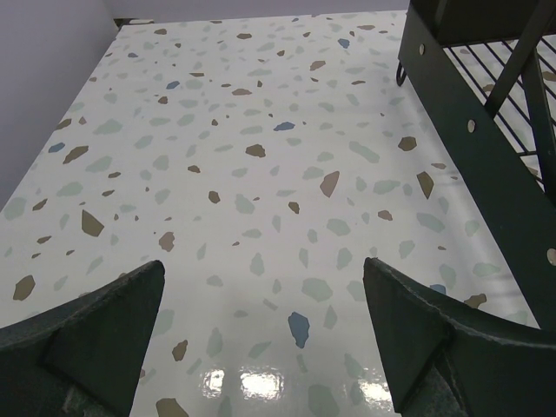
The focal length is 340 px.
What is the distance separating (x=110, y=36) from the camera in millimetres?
484

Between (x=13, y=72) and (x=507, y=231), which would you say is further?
(x=13, y=72)

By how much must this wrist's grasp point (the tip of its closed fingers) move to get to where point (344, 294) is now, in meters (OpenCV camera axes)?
(0.047, 0.029, 0.068)

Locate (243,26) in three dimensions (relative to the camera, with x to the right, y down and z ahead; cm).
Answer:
(-5.1, -23.5, 42.8)

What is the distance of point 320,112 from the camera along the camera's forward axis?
32.0 centimetres

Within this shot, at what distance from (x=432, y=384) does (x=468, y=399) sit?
17 mm

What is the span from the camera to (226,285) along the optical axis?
0.742ft

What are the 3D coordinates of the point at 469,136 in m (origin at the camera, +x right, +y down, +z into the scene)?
(0.119, -0.048, 0.215)

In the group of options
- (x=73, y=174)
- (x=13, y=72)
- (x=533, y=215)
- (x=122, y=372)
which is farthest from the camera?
(x=13, y=72)

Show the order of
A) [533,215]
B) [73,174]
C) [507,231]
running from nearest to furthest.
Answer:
[533,215]
[507,231]
[73,174]

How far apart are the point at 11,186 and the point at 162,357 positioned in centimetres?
24.0

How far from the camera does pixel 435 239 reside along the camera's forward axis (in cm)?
23.4

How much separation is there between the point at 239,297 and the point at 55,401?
0.147 m

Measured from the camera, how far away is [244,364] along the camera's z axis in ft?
0.644

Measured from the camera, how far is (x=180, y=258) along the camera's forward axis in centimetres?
24.1

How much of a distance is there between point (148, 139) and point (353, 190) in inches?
7.72

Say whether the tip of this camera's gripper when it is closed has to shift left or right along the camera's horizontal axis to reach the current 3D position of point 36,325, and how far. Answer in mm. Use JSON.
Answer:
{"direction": "left", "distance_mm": 53}

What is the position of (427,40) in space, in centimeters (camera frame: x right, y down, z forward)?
(11.0, -13.1, 25.7)

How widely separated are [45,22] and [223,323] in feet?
1.304

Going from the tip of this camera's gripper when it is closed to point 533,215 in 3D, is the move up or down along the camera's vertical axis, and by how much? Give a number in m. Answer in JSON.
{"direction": "up", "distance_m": 0.023}

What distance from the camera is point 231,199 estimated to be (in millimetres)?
268

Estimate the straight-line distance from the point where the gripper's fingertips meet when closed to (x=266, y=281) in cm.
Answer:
8.1

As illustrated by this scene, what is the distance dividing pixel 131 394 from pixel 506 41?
1.365ft

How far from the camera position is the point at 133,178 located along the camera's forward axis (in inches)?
11.45

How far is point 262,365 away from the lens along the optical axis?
0.641 ft

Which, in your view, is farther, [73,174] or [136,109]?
[136,109]

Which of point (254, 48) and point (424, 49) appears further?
point (254, 48)
